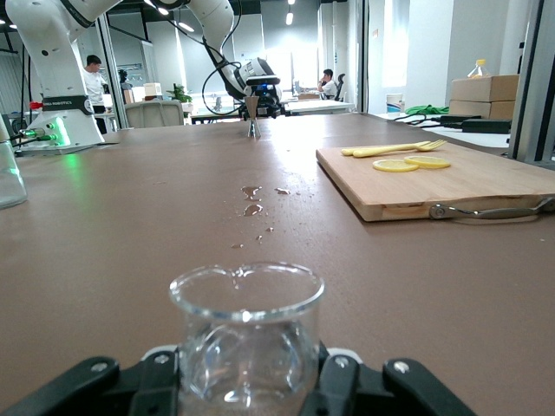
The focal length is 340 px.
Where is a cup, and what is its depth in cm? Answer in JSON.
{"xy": [249, 347], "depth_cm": 11.9}
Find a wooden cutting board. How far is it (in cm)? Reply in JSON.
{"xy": [480, 181], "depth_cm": 35.7}
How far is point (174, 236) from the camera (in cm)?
31.4
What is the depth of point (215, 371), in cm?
11.0
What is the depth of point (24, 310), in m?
0.21
